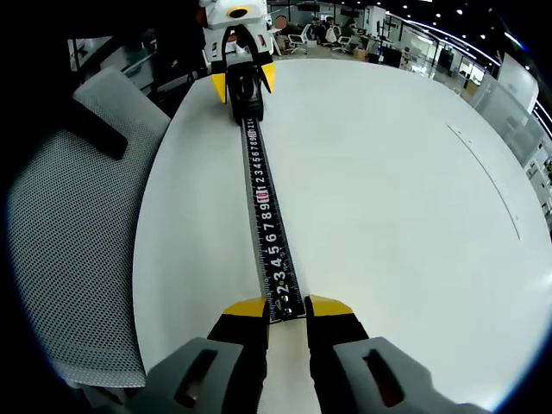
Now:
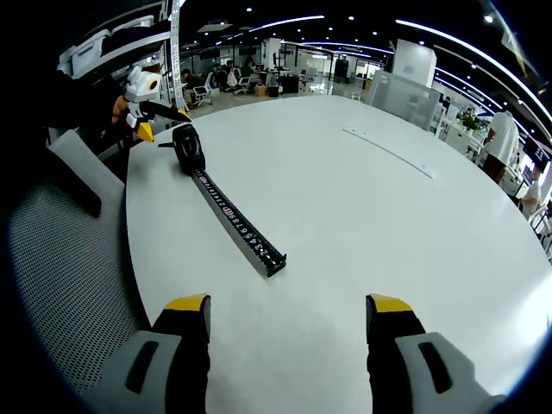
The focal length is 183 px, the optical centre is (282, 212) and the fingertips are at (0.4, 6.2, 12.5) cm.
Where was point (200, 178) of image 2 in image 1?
[249, 131]
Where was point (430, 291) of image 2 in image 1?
out of view
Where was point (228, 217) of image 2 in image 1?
[257, 201]
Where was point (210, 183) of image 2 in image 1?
[258, 141]
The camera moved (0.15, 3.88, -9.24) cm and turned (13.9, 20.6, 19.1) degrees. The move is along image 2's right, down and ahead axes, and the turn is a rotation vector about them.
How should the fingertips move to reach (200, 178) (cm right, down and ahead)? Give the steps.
Same point in image 1: (249, 131)
Lens distortion: too large to triangulate
Estimated depth ≈ 29.1 cm
Right of the camera ≈ -14.1 cm
Down from the camera ≈ -5.9 cm
From the fingertips = (right, down, depth) − fingertips = (-14.1, -5.9, 29.1) − (0.4, 6.2, 12.5) = (-14.5, -12.1, 16.6) cm
Between the fingers? no
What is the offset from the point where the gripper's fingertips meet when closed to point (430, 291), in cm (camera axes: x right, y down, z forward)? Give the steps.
Same point in image 1: out of view, so can't triangulate
Estimated depth ≈ 16.1 cm
Right of the camera ≈ 19.1 cm
Down from the camera ≈ 10.2 cm
From the fingertips = (right, down, depth) − fingertips = (19.1, 10.2, 16.1) − (0.4, 6.2, 12.5) = (18.7, 4.0, 3.6) cm
Between the fingers? no
